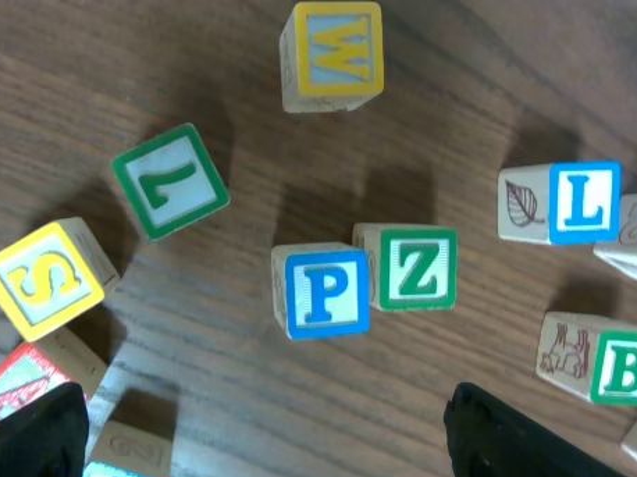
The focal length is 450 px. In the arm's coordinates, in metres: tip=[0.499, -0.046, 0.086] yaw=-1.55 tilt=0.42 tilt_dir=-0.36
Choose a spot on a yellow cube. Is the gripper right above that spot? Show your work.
Yellow cube: pixel (52, 277)
Going straight down, the gripper lands at: (224, 317)
Error right in the picture ≈ -0.059 m
Error up in the picture ≈ 0.020 m
Picture right, in the arm's axes = (cos(yaw), sin(yaw)) = (cos(-1.55), sin(-1.55)) = (0.021, -1.000)
Picture up, in the arm's axes = (-sin(yaw), cos(yaw)) = (1.000, 0.021)
Move = error right × picture right + error up × picture up = -0.059 × (0.021, -1.000) + 0.020 × (1.000, 0.021) = (0.019, 0.059) m
Goal = tip + move = (0.499, -0.046) + (0.019, 0.059) = (0.518, 0.013) m
Length of the move = √(0.019² + 0.059²) = 0.062 m
Lined up (within 0.02 m)? 0.062 ≥ 0.02, so no
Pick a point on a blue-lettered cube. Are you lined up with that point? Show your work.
Blue-lettered cube: pixel (558, 196)
Going straight down, the gripper lands at: (224, 317)
Error right in the picture ≈ 0.121 m
Error up in the picture ≈ 0.049 m
Picture right, in the arm's axes = (cos(yaw), sin(yaw)) = (cos(-1.55), sin(-1.55)) = (0.021, -1.000)
Picture up, in the arm's axes = (-sin(yaw), cos(yaw)) = (1.000, 0.021)
Move = error right × picture right + error up × picture up = 0.121 × (0.021, -1.000) + 0.049 × (1.000, 0.021) = (0.052, -0.120) m
Goal = tip + move = (0.499, -0.046) + (0.052, -0.120) = (0.551, -0.166) m
Length of the move = √(0.052² + (-0.120)²) = 0.131 m
Lined up (within 0.02 m)? 0.131 ≥ 0.02, so no
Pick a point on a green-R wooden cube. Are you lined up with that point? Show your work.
Green-R wooden cube: pixel (166, 171)
Going straight down, the gripper lands at: (224, 317)
Error right in the picture ≈ -0.022 m
Error up in the picture ≈ 0.055 m
Picture right, in the arm's axes = (cos(yaw), sin(yaw)) = (cos(-1.55), sin(-1.55)) = (0.021, -1.000)
Picture up, in the arm's axes = (-sin(yaw), cos(yaw)) = (1.000, 0.021)
Move = error right × picture right + error up × picture up = -0.022 × (0.021, -1.000) + 0.055 × (1.000, 0.021) = (0.055, 0.023) m
Goal = tip + move = (0.499, -0.046) + (0.055, 0.023) = (0.554, -0.023) m
Length of the move = √(0.055² + 0.023²) = 0.060 m
Lined up (within 0.02 m)? 0.060 ≥ 0.02, so no
